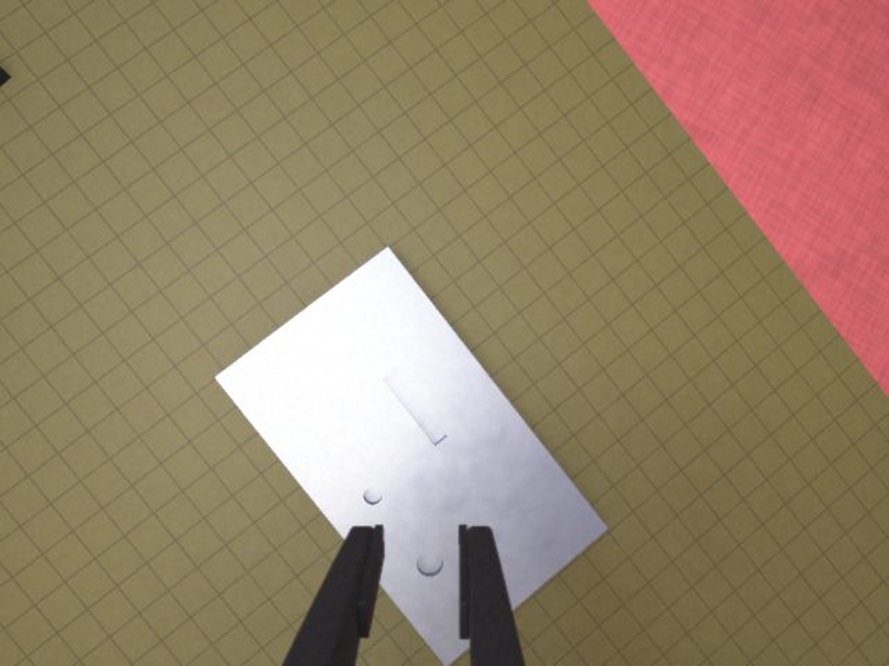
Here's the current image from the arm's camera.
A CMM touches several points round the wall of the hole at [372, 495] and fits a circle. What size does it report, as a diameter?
8 millimetres

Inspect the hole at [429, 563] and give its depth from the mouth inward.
4 millimetres

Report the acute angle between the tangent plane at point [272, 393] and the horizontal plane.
0°

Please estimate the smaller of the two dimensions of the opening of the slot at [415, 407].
6 millimetres

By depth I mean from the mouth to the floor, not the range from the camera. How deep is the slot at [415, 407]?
4 millimetres

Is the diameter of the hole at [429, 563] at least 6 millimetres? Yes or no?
yes

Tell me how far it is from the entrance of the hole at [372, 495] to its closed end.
4 millimetres

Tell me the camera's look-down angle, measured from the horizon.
85°

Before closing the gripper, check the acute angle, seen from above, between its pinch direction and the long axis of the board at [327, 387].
52°

